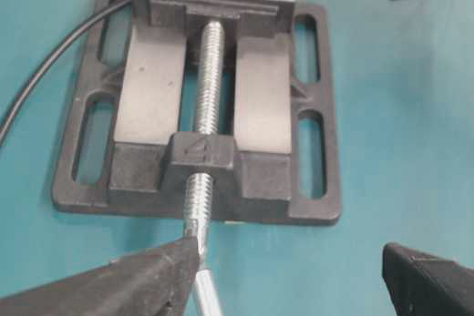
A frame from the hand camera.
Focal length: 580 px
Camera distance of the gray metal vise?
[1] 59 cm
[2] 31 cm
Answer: [2]
